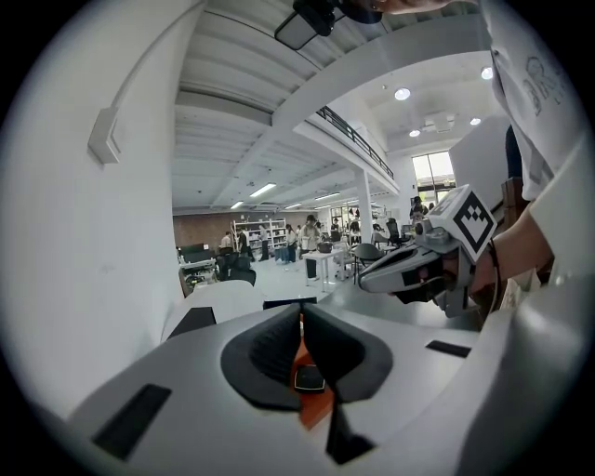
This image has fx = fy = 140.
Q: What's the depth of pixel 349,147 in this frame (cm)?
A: 243 cm
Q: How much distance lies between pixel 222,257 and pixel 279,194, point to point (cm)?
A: 275 cm
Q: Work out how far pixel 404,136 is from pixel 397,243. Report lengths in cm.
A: 542 cm
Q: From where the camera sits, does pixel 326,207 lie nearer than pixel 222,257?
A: No
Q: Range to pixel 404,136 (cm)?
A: 480 cm
